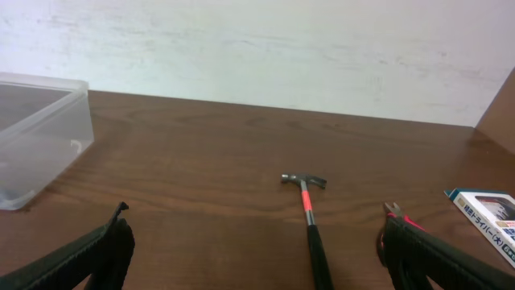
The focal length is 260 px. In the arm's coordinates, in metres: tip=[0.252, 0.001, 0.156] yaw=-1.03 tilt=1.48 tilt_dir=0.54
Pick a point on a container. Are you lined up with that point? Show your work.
Container: pixel (45, 117)
Where the gripper would land if lowered vertically: below the image
Error right in the image ≈ -0.241 m
Error up in the image ≈ 0.207 m
Image right, in the arm's axes = (cos(yaw), sin(yaw)) = (cos(-1.03), sin(-1.03)) = (0.515, -0.857)
Image up, in the arm's axes = (-sin(yaw), cos(yaw)) = (0.857, 0.515)
Move = error right × image right + error up × image up = -0.241 × (0.515, -0.857) + 0.207 × (0.857, 0.515) = (0.053, 0.313) m
Goal = tip + move = (0.252, 0.001) + (0.053, 0.313) = (0.305, 0.314) m
Length of the move = √(0.053² + 0.313²) = 0.317 m
Lined up (within 0.02 m)? 0.317 ≥ 0.02, so no
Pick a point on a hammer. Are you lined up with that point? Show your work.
Hammer: pixel (301, 180)
Where the gripper would land if lowered vertically: below the image
Error right in the image ≈ 0.076 m
Error up in the image ≈ 0.241 m
Image right, in the arm's axes = (cos(yaw), sin(yaw)) = (cos(-1.03), sin(-1.03)) = (0.515, -0.857)
Image up, in the arm's axes = (-sin(yaw), cos(yaw)) = (0.857, 0.515)
Move = error right × image right + error up × image up = 0.076 × (0.515, -0.857) + 0.241 × (0.857, 0.515) = (0.246, 0.059) m
Goal = tip + move = (0.252, 0.001) + (0.246, 0.059) = (0.498, 0.060) m
Length of the move = √(0.246² + 0.059²) = 0.253 m
Lined up (within 0.02 m)? 0.253 ≥ 0.02, so no
